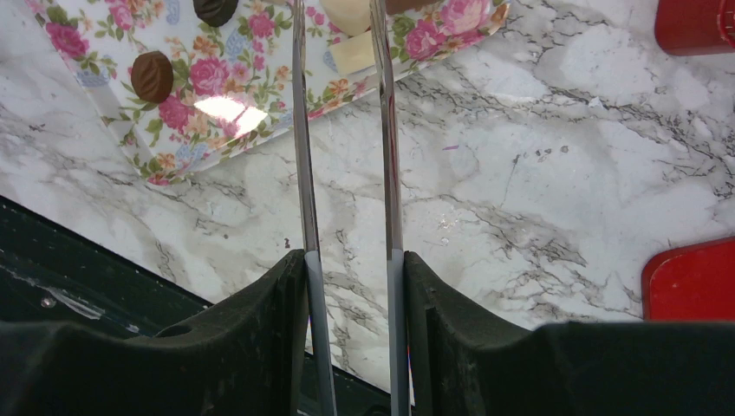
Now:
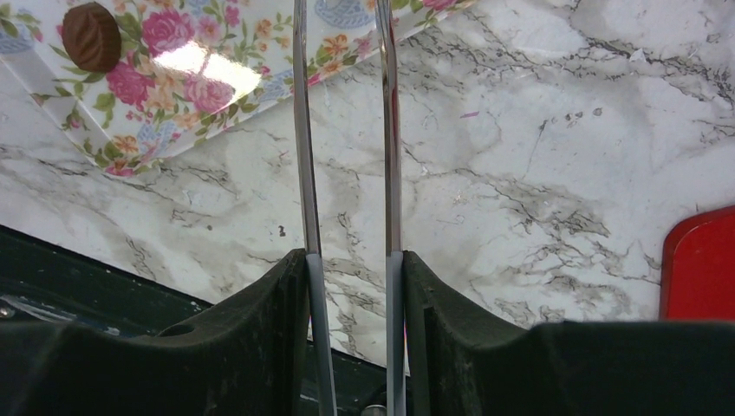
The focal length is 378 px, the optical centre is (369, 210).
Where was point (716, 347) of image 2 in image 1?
on the gripper
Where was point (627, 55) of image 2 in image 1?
[586, 102]
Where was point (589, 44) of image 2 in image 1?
[552, 92]
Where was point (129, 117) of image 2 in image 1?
[171, 138]
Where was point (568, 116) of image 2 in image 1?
[538, 152]
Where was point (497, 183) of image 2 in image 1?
[477, 209]
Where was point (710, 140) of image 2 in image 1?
[672, 179]
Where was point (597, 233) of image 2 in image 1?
[574, 262]
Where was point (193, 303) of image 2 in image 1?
[205, 307]
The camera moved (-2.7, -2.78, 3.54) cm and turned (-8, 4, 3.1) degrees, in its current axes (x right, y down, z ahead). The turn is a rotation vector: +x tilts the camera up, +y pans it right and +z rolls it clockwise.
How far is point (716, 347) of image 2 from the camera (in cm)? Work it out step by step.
In image 1: it moves with the camera, so can't triangulate
Depth ≈ 3.2 cm
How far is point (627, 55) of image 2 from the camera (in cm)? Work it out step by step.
In image 1: (586, 102)
Lens distortion: small
With the camera's turn undone = (586, 102) rotated by (8, -4, -3.1) degrees = (555, 36)
Shift in x = 555 − 627 = -72 px
Pixels from centre = 555 − 369 = 186 px
Depth = (focal length × move right − pixels from centre × move ahead) ÷ shift = (378 × (-2.7) − 186 × 3.54) ÷ (-72) = (-1020.6 − 658.44) ÷ (-72) = -1679.04 ÷ (-72) = 23.3 cm
